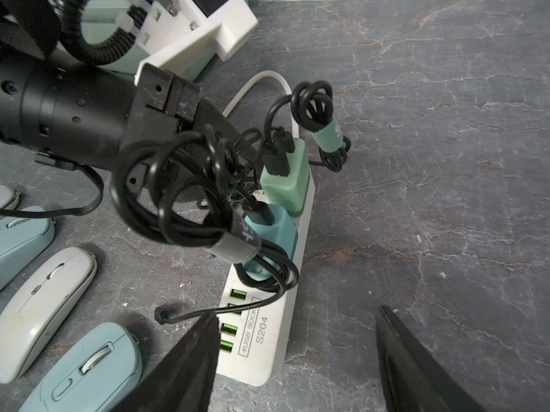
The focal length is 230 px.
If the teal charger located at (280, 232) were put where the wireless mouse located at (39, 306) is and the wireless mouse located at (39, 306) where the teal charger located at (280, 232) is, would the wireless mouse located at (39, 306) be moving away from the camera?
no

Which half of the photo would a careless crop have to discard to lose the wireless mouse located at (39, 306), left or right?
left

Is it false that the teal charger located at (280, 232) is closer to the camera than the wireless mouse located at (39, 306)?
no

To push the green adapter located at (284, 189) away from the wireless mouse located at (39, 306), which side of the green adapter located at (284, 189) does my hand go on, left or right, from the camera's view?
left

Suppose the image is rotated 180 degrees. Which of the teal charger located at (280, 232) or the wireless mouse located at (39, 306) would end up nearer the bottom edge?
the teal charger

